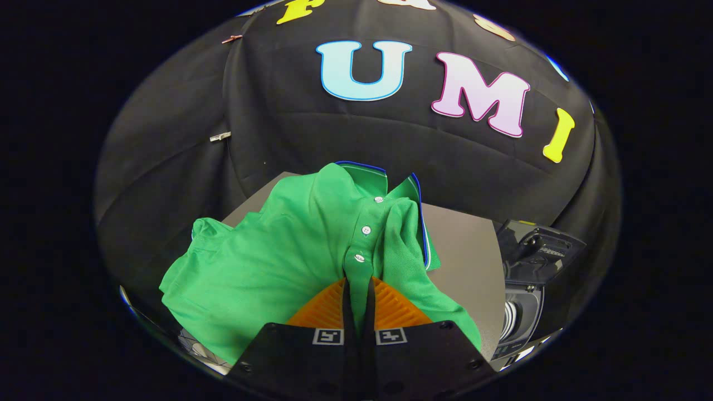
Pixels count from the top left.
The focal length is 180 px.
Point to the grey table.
(468, 262)
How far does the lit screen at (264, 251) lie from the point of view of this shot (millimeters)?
no lit screen in view
